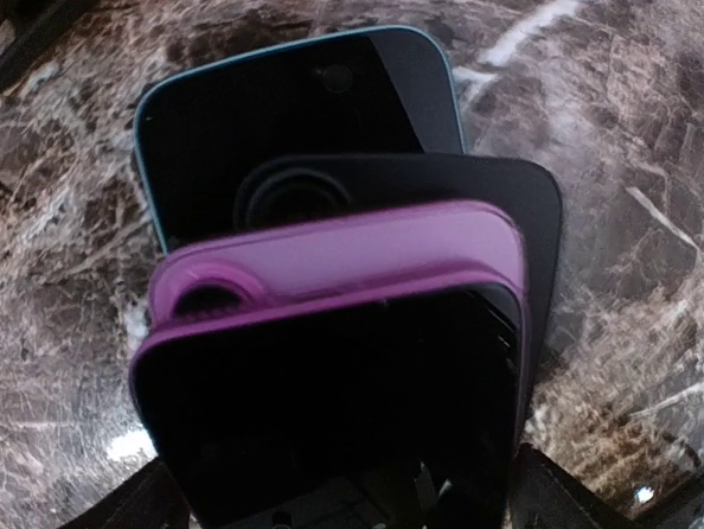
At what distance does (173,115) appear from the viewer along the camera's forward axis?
7.6 centimetres

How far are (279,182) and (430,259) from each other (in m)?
0.032

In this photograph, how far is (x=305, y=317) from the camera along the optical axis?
6.1cm

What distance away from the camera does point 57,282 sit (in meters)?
0.093

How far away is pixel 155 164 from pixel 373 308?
0.185 ft

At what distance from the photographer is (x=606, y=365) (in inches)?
4.56

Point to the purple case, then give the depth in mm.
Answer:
[337,254], 64 mm

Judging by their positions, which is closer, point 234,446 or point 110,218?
point 234,446

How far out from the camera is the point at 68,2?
70 mm

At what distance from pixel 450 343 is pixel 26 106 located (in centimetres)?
12.0

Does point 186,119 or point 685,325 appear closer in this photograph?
point 186,119

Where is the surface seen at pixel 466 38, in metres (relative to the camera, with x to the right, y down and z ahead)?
(0.028, -0.056, 0.087)

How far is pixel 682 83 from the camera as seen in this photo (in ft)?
0.307

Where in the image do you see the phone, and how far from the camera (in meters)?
(337,426), 0.067 meters

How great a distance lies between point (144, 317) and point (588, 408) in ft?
0.476

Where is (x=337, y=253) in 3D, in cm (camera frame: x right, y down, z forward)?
(-0.2, -0.2, 6.4)

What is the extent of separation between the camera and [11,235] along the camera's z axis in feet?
0.290

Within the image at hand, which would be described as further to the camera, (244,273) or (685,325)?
(685,325)

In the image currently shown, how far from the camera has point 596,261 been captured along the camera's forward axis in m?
0.106
